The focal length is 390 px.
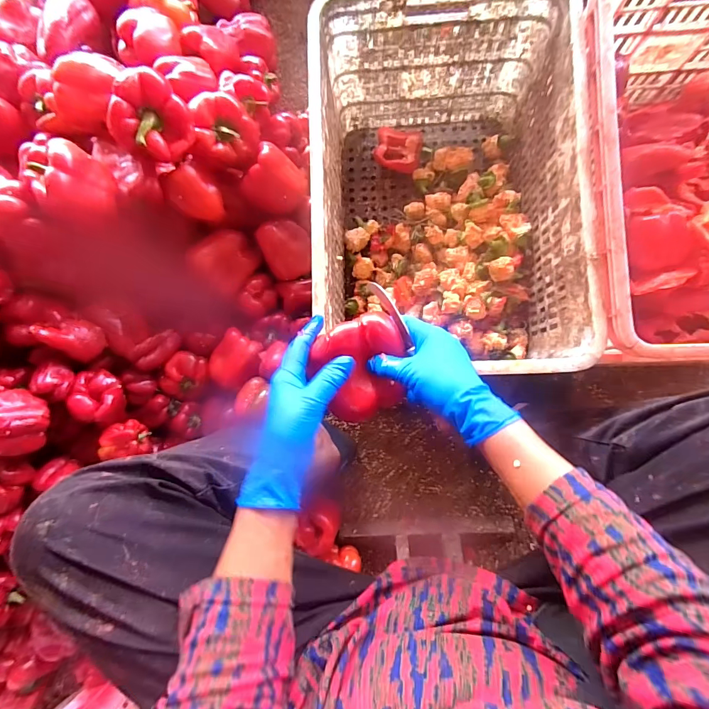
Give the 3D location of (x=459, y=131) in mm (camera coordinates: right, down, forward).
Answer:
(210, -445, 776)

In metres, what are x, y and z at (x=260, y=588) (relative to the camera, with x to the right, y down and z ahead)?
(-0.077, 0.193, 0.319)

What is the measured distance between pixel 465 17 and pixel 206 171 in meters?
0.445

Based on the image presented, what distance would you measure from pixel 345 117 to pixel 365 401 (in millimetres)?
602

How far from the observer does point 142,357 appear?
0.644 metres

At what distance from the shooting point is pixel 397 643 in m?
0.341

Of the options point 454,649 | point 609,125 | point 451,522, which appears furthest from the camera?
point 451,522

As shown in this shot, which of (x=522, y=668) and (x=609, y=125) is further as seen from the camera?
(x=609, y=125)

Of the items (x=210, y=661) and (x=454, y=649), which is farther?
(x=454, y=649)

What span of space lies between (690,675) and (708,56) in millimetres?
866

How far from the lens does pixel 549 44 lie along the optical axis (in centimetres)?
56.3

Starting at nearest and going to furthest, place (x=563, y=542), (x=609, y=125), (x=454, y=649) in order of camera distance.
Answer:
(x=563, y=542) → (x=454, y=649) → (x=609, y=125)

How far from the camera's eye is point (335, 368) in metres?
0.370

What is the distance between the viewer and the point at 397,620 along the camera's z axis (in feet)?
1.210

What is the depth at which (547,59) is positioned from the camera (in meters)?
0.573

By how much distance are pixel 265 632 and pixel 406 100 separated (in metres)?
0.823

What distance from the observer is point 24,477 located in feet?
1.967

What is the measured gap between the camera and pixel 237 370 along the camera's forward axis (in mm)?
678

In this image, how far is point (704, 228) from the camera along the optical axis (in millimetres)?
546

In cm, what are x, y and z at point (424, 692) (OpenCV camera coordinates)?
(5.3, 25.9, 29.5)

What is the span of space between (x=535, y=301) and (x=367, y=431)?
37.5 cm

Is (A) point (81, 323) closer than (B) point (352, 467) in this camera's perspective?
Yes

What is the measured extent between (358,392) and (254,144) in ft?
1.493
